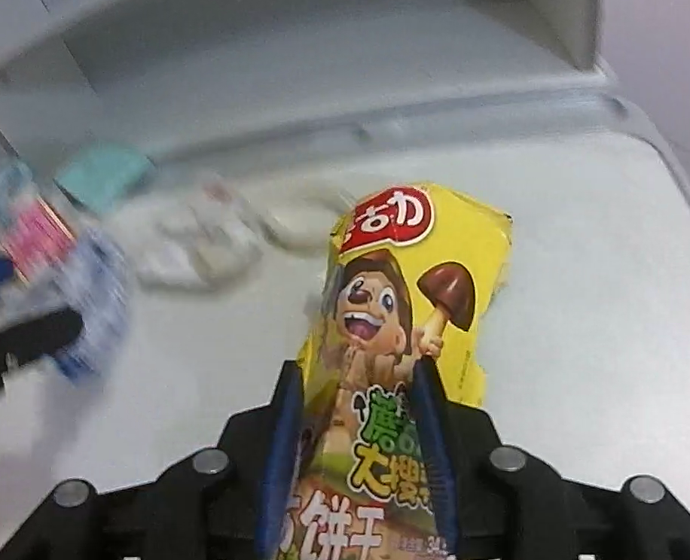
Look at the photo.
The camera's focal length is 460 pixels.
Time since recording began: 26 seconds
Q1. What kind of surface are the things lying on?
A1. They're on a smooth, white or pale grey surface with a raised grey edge along the back.

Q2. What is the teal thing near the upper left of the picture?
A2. It's a small, flat teal item, too blurry to identify for sure.

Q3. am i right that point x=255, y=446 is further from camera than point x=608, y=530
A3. yes

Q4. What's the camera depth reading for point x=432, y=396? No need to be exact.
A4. The range from the camera to point x=432, y=396 is 97 millimetres.

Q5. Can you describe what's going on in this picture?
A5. A black gripper is closed around a yellow snack package with a cartoon character on it, above a white surface with several blurry, crumpled items off to the left.

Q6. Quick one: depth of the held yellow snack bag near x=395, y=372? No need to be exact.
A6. From the lens, the held yellow snack bag near x=395, y=372 is about 118 millimetres away.

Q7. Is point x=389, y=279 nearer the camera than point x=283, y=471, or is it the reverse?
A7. Point x=389, y=279 and point x=283, y=471 differ in depth, and the closer of them is point x=283, y=471.

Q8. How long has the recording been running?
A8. 26 seconds

